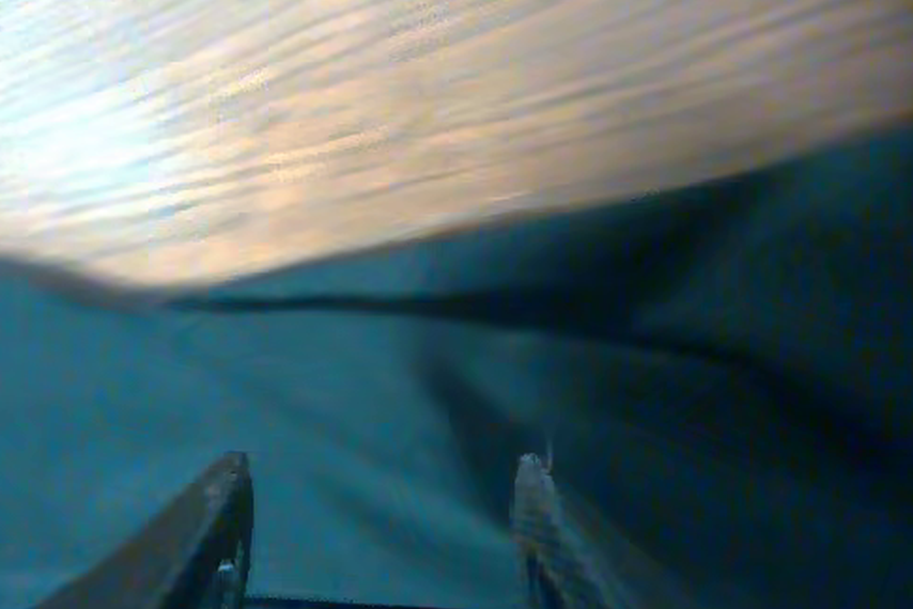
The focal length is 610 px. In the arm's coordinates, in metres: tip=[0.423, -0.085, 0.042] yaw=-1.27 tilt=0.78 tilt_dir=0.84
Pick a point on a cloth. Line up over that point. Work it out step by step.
Cloth: pixel (729, 327)
Spot straight below the gripper: (483, 473)
Offset right in the picture ≈ 0.052 m
Offset up in the picture ≈ 0.031 m
Picture right, in the arm's axes = (cos(yaw), sin(yaw)) = (cos(-1.27), sin(-1.27)) = (0.296, -0.955)
Picture up, in the arm's axes = (-sin(yaw), cos(yaw)) = (0.955, 0.296)
Move = offset right × picture right + offset up × picture up = 0.052 × (0.296, -0.955) + 0.031 × (0.955, 0.296) = (0.045, -0.040) m
New position = tip + move = (0.423, -0.085) + (0.045, -0.040) = (0.468, -0.125) m
Length of the move = √(0.045² + (-0.040)²) = 0.060 m
Lined up already (within 0.02 m)? 0.060 ≥ 0.02, so no
